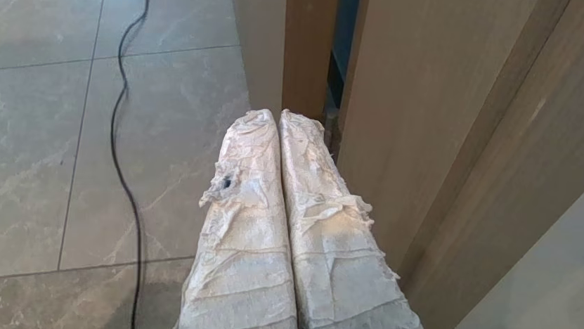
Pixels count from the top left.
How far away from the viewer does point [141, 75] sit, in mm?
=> 1124mm.
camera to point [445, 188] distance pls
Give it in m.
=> 0.324m.
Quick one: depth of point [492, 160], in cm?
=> 28.3cm.
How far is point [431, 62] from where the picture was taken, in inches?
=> 12.4in.
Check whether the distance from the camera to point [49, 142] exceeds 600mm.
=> Yes.
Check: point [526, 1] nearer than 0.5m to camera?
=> Yes.
